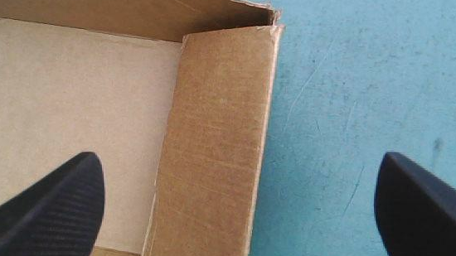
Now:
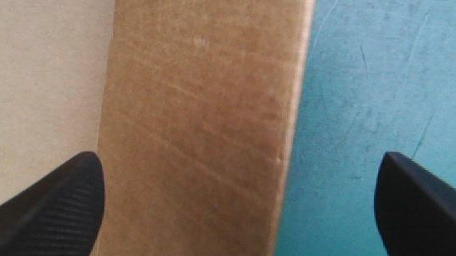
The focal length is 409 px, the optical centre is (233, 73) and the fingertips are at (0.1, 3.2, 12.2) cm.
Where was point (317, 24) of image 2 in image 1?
[289, 106]
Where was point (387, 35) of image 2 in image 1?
[331, 114]
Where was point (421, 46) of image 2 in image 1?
[353, 121]
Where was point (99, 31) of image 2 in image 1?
[156, 109]
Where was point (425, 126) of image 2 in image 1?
[360, 173]
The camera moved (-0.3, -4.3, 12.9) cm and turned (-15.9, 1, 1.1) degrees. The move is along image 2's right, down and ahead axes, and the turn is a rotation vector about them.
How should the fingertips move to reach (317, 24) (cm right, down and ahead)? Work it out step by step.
In image 1: (289, 106)
Lens distortion: small
Corrected for the turn = (289, 106) rotated by (15.9, -1, -1.1) degrees = (282, -10)
Parallax in x = 282 - 317 = -35 px
Pixels from centre = 282 - 233 = 49 px
Depth = (focal length * move right - pixels from centre * move ahead) / parallax = (409 * (-0.3) - 49 * 12.9) / (-35) = (-122.7 - 632.1) / (-35) = -754.8 / (-35) = 21.6 cm
Right of the camera = (x - centre x) * depth / focal length = (317 - 233) * 21.6 / 409 = 4.4 cm
Down from the camera = (y - centre y) * depth / focal length = (24 - 73) * 21.6 / 409 = -2.6 cm
Offset = (right, down, depth) - fingertips = (4.4, -2.6, 21.6) - (0.1, 3.2, 12.2) = (4.3, -5.8, 9.4) cm
Would the fingertips close on that exact spot? no
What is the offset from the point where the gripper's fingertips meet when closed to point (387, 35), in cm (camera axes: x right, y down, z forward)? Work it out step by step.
In image 1: (331, 114)
Lens distortion: small
Corrected for the turn = (331, 114) rotated by (15.9, -1, -1.1) degrees = (324, -2)
Parallax in x = 324 - 387 = -63 px
Pixels from centre = 324 - 233 = 91 px
Depth = (focal length * move right - pixels from centre * move ahead) / parallax = (409 * (-0.3) - 91 * 12.9) / (-63) = (-122.7 - 1173.9) / (-63) = -1296.6 / (-63) = 20.6 cm
Right of the camera = (x - centre x) * depth / focal length = (387 - 233) * 20.6 / 409 = 7.8 cm
Down from the camera = (y - centre y) * depth / focal length = (35 - 73) * 20.6 / 409 = -1.9 cm
Offset = (right, down, depth) - fingertips = (7.8, -1.9, 20.6) - (0.1, 3.2, 12.2) = (7.7, -5.1, 8.4) cm
Would the fingertips close on that exact spot? no
